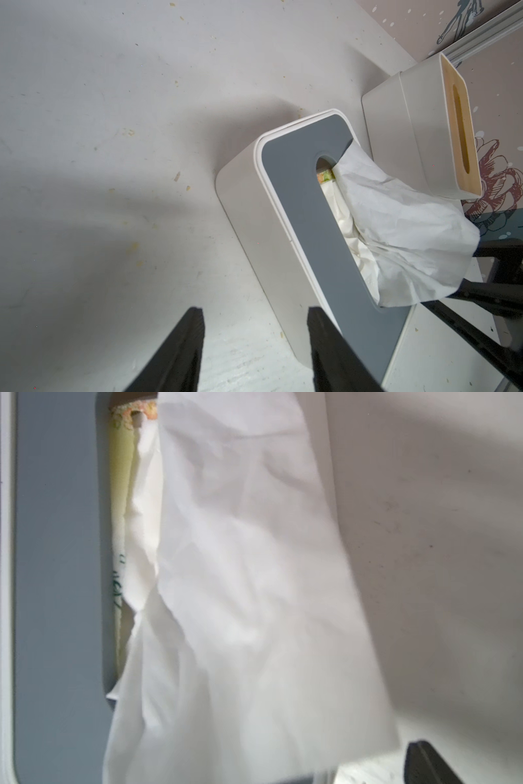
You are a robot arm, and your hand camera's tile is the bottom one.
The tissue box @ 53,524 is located 0.120 m from the end effector's fingertips.
